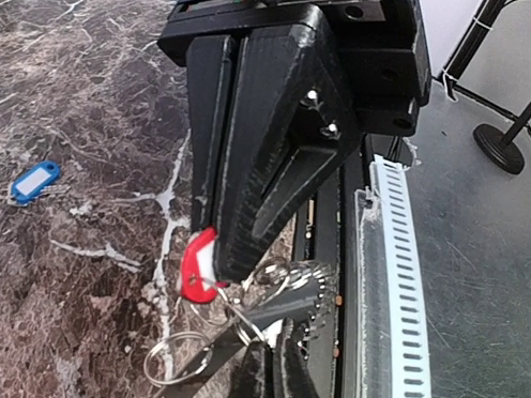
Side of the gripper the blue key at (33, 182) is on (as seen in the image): left
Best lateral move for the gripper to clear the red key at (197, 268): right.
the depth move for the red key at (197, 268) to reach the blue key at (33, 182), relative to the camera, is farther
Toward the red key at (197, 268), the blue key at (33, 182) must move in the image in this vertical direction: down.
